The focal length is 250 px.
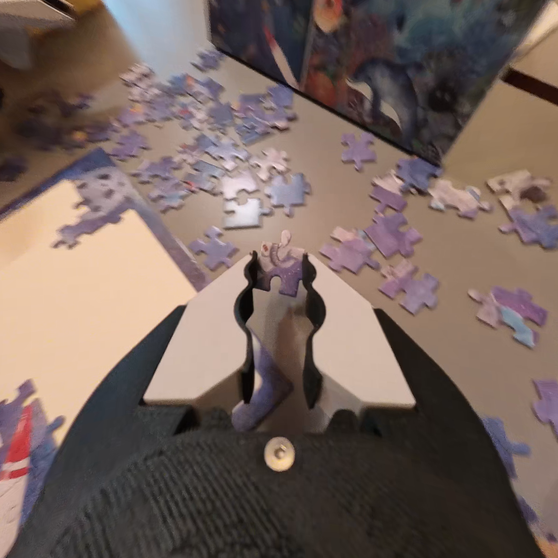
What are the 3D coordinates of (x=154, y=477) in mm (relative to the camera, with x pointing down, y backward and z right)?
(36, -47, -23)

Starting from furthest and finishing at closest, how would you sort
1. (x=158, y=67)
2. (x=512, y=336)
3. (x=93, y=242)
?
1. (x=158, y=67)
2. (x=93, y=242)
3. (x=512, y=336)

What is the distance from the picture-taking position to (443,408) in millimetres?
62

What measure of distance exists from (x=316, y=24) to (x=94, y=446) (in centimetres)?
30.0

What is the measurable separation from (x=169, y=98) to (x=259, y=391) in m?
0.311

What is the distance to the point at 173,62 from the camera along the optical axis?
30.1cm

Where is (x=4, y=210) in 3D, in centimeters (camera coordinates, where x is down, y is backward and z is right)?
(-6.6, -24.6, -26.3)

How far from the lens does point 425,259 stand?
178 millimetres

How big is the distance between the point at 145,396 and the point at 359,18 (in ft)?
0.889

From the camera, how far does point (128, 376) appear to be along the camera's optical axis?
6.9cm

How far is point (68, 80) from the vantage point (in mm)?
316

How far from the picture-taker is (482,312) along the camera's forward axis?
0.160 metres

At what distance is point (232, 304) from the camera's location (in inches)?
3.71

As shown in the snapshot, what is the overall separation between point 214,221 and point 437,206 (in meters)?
0.175

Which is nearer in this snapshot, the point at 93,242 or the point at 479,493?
the point at 479,493

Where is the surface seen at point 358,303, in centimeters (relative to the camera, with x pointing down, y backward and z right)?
(0.9, -9.5, 3.0)

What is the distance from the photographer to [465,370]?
5.92 inches

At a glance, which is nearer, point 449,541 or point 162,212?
point 449,541

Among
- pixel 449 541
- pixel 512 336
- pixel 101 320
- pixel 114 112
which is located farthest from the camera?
pixel 114 112

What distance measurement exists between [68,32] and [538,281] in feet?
2.005

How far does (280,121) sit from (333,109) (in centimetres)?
5.2

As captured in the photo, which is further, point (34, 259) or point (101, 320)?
point (34, 259)

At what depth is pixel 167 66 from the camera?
0.300m
